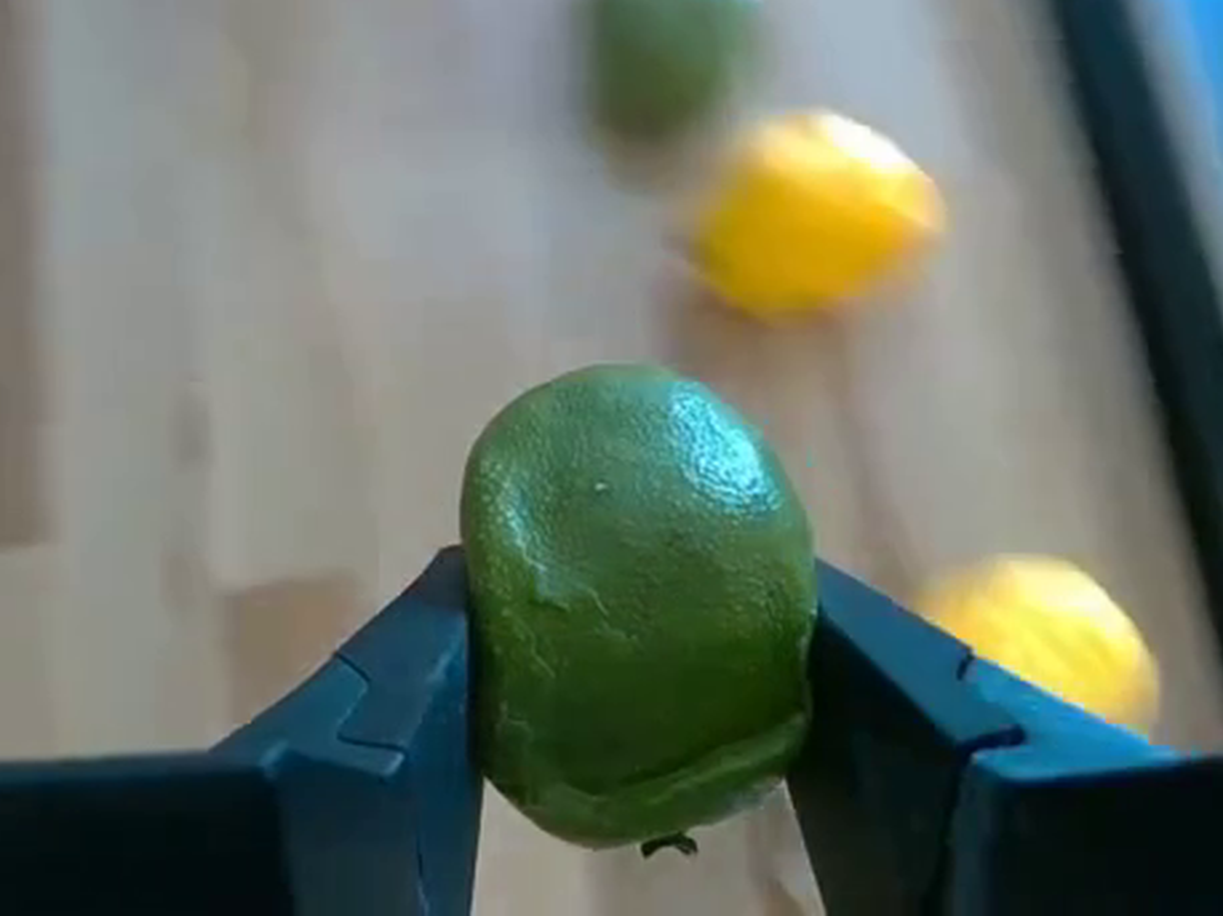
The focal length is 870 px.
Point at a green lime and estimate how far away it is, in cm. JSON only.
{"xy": [636, 530], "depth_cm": 8.4}
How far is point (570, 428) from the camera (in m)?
0.090
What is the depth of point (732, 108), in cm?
27.0
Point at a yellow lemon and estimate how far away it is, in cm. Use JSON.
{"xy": [821, 212], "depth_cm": 21.6}
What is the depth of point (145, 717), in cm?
22.8
